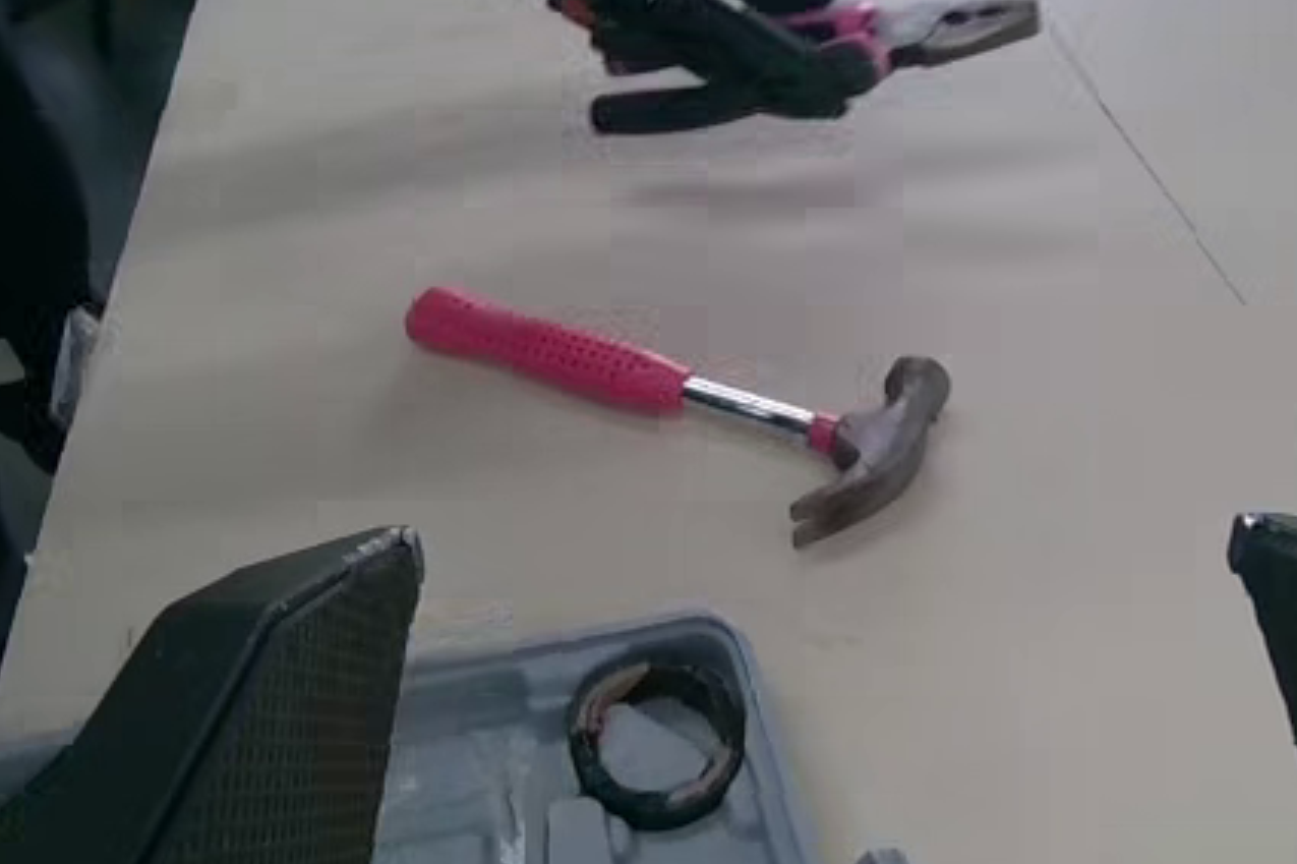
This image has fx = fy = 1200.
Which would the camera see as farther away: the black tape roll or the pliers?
The pliers

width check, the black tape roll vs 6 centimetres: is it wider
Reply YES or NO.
NO

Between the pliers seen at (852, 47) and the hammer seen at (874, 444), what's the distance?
Roughly 14 centimetres

